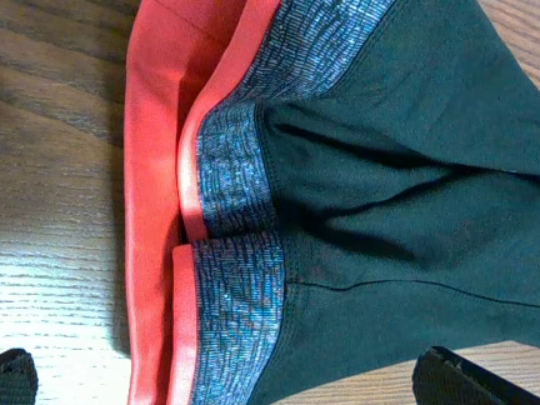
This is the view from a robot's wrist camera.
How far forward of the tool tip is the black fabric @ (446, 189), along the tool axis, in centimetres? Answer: 14.2
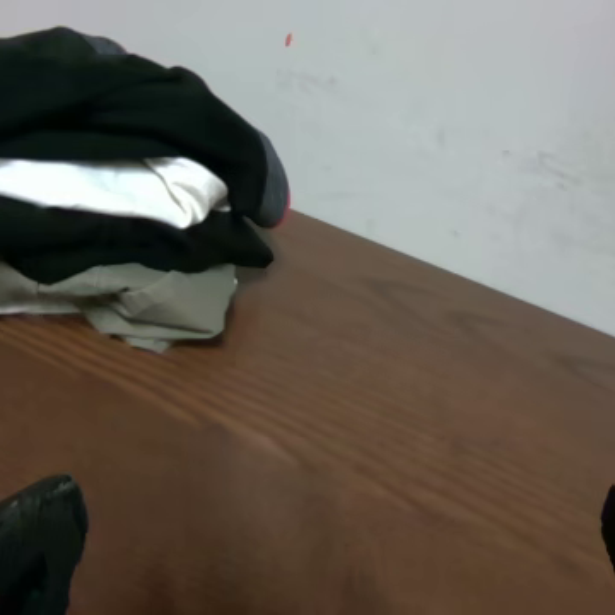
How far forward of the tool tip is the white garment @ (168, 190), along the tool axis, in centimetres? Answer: 26.8
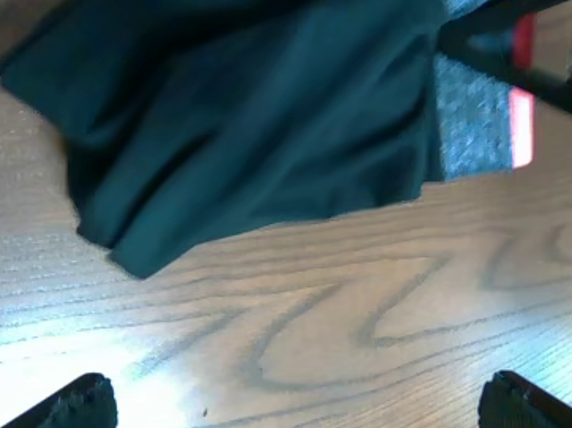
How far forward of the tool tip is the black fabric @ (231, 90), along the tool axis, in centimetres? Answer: 17.0
